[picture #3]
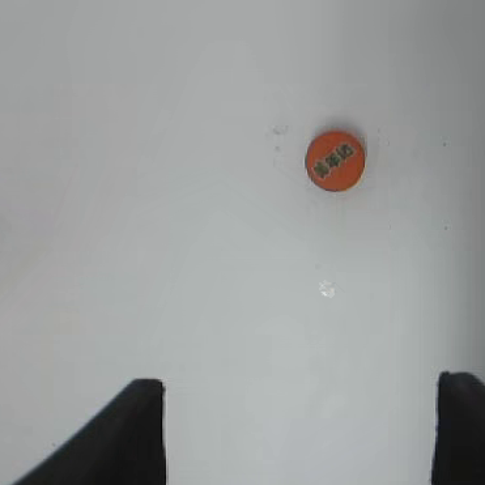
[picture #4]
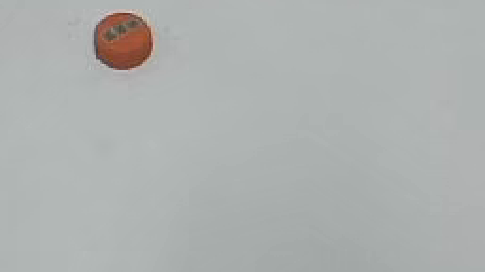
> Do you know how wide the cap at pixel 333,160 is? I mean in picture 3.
Maybe 2.8 centimeters.
